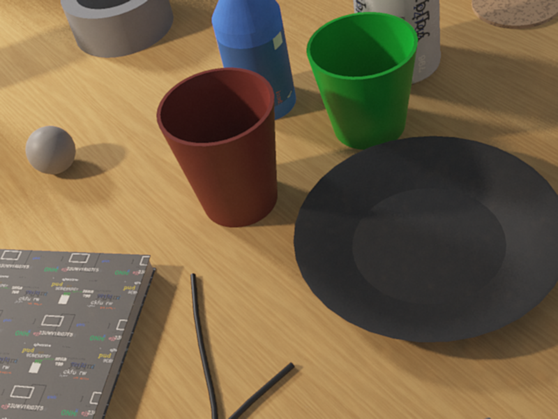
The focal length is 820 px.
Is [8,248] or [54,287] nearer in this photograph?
[54,287]

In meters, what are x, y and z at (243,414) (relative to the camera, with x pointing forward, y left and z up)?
(0.543, 0.023, -0.135)

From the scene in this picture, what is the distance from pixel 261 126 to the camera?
587 mm

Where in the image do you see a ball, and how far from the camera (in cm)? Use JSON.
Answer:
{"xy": [50, 149], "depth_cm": 70.6}

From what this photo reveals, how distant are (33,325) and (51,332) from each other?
0.018 meters

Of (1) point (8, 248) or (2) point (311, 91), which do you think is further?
(2) point (311, 91)

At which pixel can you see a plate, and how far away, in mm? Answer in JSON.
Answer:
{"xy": [430, 239], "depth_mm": 615}

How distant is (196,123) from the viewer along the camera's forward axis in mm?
654

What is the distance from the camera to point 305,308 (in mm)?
594

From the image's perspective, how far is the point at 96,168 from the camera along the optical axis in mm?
733

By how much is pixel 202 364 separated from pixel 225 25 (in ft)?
0.914

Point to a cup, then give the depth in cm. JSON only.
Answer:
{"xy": [231, 164], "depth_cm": 59.5}

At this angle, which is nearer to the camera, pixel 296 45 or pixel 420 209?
pixel 420 209

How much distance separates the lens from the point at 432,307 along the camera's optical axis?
0.571 metres

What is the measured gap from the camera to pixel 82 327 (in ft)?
1.943

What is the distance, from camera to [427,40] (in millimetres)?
714

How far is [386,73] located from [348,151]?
0.094 m

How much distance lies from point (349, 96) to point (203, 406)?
261 millimetres

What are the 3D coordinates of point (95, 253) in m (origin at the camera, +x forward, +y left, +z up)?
(0.640, 0.142, -0.034)

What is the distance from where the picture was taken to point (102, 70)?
83.4 centimetres
